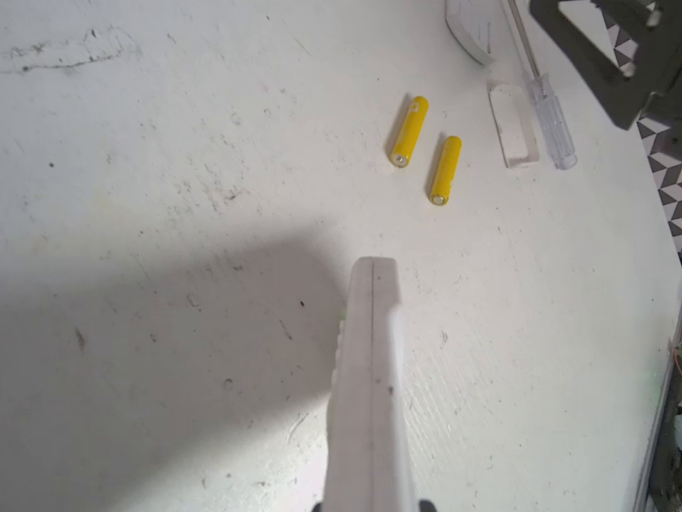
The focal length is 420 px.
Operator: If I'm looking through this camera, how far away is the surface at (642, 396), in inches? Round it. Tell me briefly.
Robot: Approximately 15 in.
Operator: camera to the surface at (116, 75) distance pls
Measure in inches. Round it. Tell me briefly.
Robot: About 6 in from the camera.
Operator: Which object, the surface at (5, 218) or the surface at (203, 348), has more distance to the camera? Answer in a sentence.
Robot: The farther one is the surface at (203, 348).
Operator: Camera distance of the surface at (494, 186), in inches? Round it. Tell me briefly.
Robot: Close to 11 in.
